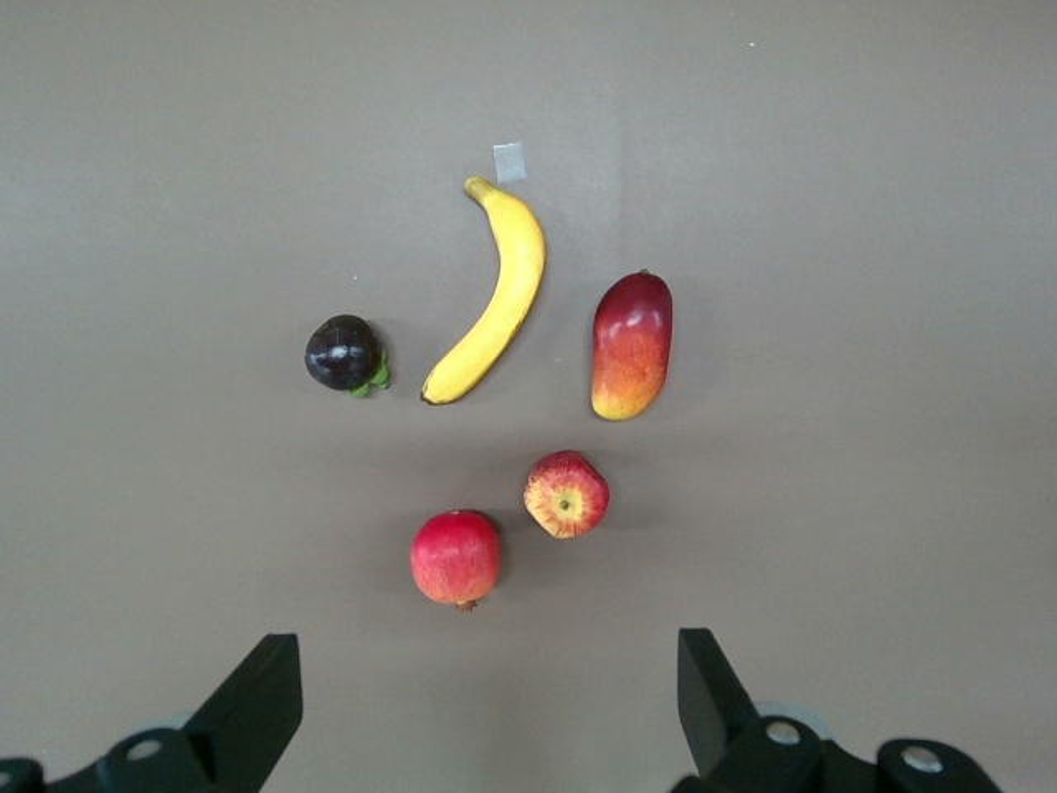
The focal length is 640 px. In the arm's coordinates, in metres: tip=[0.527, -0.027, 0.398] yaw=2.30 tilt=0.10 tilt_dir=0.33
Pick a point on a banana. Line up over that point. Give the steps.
Banana: at (519, 281)
Where the gripper would land: (540, 391)
Gap right in the picture ≈ -0.014 m
Gap up in the picture ≈ 0.094 m
Picture right, in the arm's axes = (cos(yaw), sin(yaw)) = (cos(2.30), sin(2.30)) = (-0.666, 0.746)
Picture up, in the arm's axes = (-sin(yaw), cos(yaw)) = (-0.746, -0.666)
Move = gap right * picture right + gap up * picture up = -0.014 * (-0.666, 0.746) + 0.094 * (-0.746, -0.666) = (-0.061, -0.073) m
Target = tip + move = (0.527, -0.027) + (-0.061, -0.073) = (0.466, -0.100) m
Length of the move = sqrt((-0.061)^2 + (-0.073)^2) = 0.095 m
Already lined up (within 0.02 m)? 0.095 >= 0.02, so no
